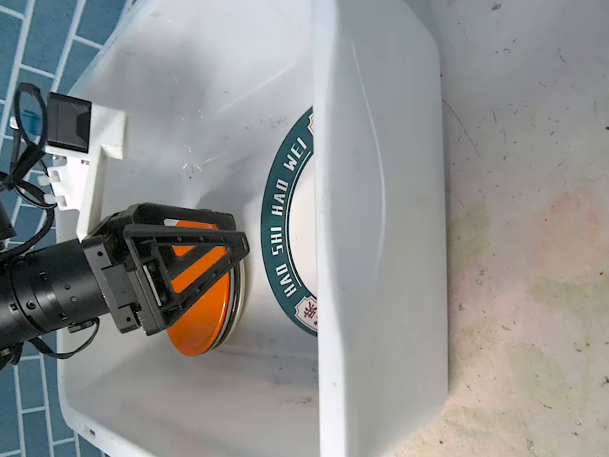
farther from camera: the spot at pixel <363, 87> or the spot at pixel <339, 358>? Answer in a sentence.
Of the two, the spot at pixel <363, 87> and the spot at pixel <339, 358>, the farther is the spot at pixel <363, 87>.
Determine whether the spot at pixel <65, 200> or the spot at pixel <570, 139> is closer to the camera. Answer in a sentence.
The spot at pixel <65, 200> and the spot at pixel <570, 139> differ in depth, and the closer of them is the spot at pixel <570, 139>.
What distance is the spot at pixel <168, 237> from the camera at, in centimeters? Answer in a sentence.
Measured from the camera, the spot at pixel <168, 237> is 27.9 cm away.
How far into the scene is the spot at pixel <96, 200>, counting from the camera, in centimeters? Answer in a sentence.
The spot at pixel <96, 200> lies at roughly 28.8 cm from the camera.
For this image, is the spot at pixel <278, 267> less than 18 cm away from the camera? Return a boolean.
false
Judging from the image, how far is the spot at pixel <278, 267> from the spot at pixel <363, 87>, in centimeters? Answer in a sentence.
The distance from the spot at pixel <278, 267> to the spot at pixel <363, 87> is 21.8 cm.
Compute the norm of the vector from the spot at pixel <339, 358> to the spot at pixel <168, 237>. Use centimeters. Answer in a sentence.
The distance separating the spot at pixel <339, 358> and the spot at pixel <168, 237> is roughly 16.9 cm.
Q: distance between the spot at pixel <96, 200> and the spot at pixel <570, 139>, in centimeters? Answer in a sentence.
The direct distance between the spot at pixel <96, 200> and the spot at pixel <570, 139> works out to 30.0 cm.
